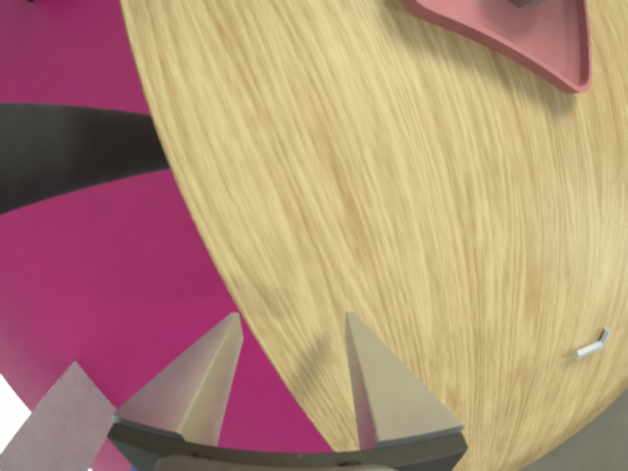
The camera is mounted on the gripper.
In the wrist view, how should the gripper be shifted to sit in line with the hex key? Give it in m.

right 0.255, down 0.064

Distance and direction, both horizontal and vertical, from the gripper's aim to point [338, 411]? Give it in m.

right 0.025, down 0.080

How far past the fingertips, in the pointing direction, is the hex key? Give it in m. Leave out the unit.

0.006

